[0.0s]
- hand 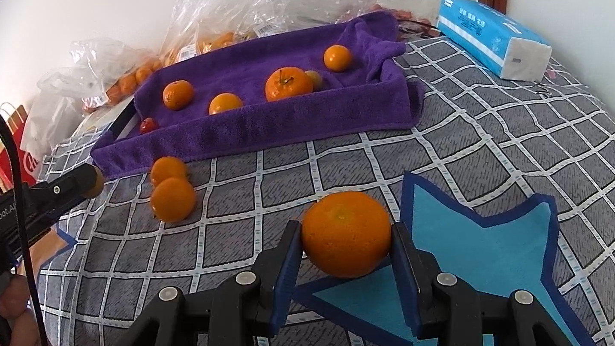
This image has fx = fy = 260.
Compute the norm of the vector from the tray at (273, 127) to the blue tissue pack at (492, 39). Around 25.1 cm.
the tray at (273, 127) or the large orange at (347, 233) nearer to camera The large orange.
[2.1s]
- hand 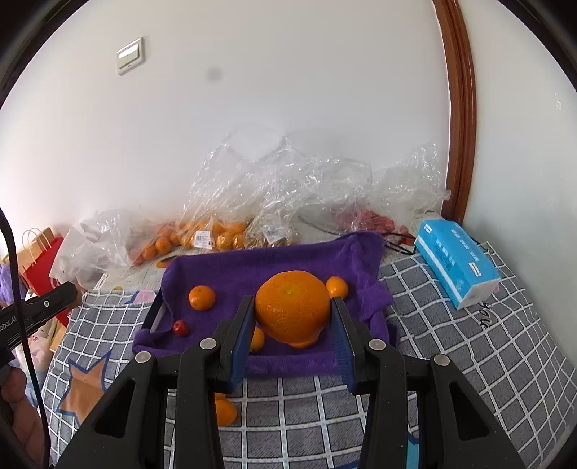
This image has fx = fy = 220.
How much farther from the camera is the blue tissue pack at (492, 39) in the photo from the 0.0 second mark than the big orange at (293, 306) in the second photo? 14.1 cm.
